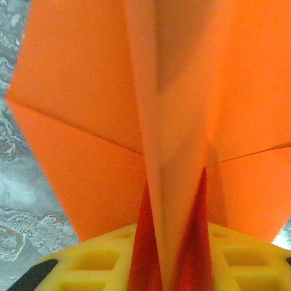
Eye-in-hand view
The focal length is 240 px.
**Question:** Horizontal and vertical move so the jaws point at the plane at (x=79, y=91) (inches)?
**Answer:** 1.2 inches left, 2.1 inches up

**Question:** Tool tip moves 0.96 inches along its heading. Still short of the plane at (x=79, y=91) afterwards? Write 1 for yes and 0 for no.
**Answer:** 0

